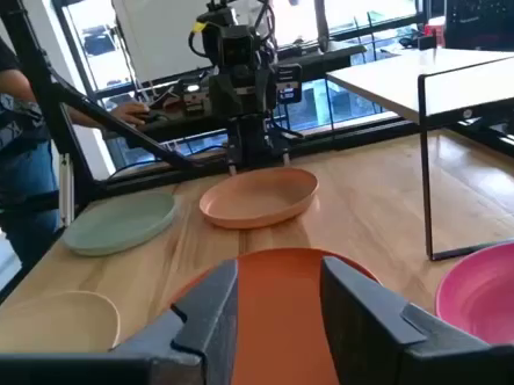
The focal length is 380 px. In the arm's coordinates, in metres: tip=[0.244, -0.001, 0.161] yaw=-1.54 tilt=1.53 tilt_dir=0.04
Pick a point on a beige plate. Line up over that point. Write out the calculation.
Beige plate: pixel (65, 322)
Where the gripper would land: below the image
Gap right in the image ≈ -0.250 m
Gap up in the image ≈ 0.240 m
Image right, in the arm's axes = (cos(yaw), sin(yaw)) = (cos(-1.54), sin(-1.54)) = (0.031, -1.000)
Image up, in the arm's axes = (-sin(yaw), cos(yaw)) = (1.000, 0.031)
Move = gap right × image right + gap up × image up = -0.250 × (0.031, -1.000) + 0.240 × (1.000, 0.031) = (0.232, 0.257) m
New position = tip + move = (0.244, -0.001) + (0.232, 0.257) = (0.476, 0.256) m
Distance to move = √(0.232² + 0.257²) = 0.346 m
Already lined up (within 0.02 m)? 0.346 ≥ 0.02, so no
